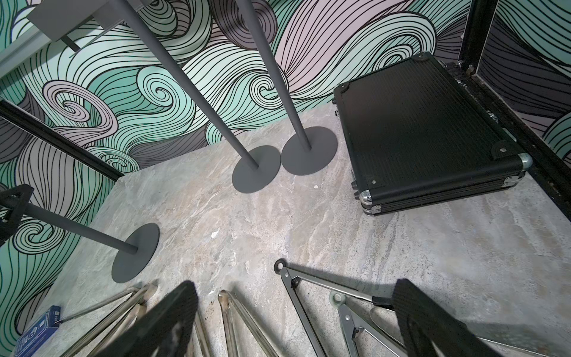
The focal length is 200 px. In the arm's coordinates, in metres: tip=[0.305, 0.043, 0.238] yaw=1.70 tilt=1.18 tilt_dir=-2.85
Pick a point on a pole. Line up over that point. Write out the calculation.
Pole: pixel (201, 101)
Where the gripper would land: (353, 331)
Error right in the image ≈ -0.184 m
Error up in the image ≈ 0.299 m
Image right, in the arm's axes = (cos(yaw), sin(yaw)) = (cos(1.70), sin(1.70)) = (-0.129, 0.992)
Image up, in the arm's axes = (-sin(yaw), cos(yaw)) = (-0.992, -0.129)
Move = error right × image right + error up × image up = -0.184 × (-0.129, 0.992) + 0.299 × (-0.992, -0.129) = (-0.273, -0.221) m
Goal = tip + move = (0.305, 0.043) + (-0.273, -0.221) = (0.032, -0.178) m
Length of the move = √((-0.273)² + (-0.221)²) = 0.351 m
Already lined up (within 0.02 m)? 0.351 ≥ 0.02, so no
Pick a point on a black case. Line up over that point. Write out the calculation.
Black case: pixel (431, 151)
Where the gripper would land: (353, 331)
Error right in the image ≈ 0.159 m
Error up in the image ≈ 0.201 m
Image right, in the arm's axes = (cos(yaw), sin(yaw)) = (cos(1.70), sin(1.70)) = (-0.129, 0.992)
Image up, in the arm's axes = (-sin(yaw), cos(yaw)) = (-0.992, -0.129)
Move = error right × image right + error up × image up = 0.159 × (-0.129, 0.992) + 0.201 × (-0.992, -0.129) = (-0.220, 0.132) m
Goal = tip + move = (0.305, 0.043) + (-0.220, 0.132) = (0.085, 0.175) m
Length of the move = √((-0.220)² + 0.132²) = 0.257 m
Already lined up (within 0.02 m)? 0.257 ≥ 0.02, so no
